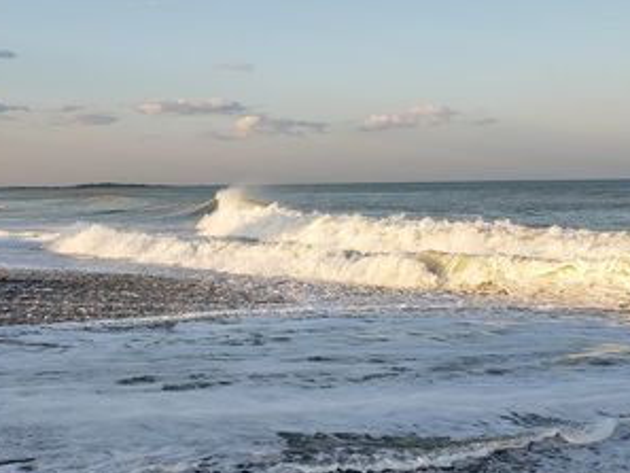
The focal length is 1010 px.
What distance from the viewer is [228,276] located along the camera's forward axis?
19433mm

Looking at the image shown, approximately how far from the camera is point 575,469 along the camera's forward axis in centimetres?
577

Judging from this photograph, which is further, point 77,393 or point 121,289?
point 121,289

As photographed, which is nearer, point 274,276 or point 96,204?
point 274,276

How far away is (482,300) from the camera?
15395 mm

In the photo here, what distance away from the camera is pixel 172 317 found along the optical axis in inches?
492

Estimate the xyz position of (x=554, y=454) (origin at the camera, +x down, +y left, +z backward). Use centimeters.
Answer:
(129, -141, -607)

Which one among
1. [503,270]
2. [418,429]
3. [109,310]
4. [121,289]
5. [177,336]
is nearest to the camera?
[418,429]

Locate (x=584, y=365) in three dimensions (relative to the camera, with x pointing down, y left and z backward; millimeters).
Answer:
(1161, -2402, -9239)

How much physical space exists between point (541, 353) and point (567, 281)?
8.56 metres

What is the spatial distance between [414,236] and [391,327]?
631 inches

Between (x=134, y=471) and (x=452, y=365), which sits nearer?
(x=134, y=471)

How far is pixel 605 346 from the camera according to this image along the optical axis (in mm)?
10504

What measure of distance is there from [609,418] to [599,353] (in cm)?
308

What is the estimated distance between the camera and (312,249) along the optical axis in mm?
22404

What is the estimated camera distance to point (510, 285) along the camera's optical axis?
18.0 metres

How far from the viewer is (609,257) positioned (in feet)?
65.0

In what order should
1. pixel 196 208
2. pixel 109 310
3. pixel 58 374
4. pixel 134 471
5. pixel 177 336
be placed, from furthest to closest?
pixel 196 208
pixel 109 310
pixel 177 336
pixel 58 374
pixel 134 471

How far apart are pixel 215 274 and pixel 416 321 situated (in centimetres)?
831

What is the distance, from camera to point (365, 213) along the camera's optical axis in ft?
172

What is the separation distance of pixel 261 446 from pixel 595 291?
11787 mm

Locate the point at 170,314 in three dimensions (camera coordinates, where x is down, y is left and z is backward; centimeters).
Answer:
(100, 184, -1276)

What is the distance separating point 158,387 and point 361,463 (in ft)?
8.29
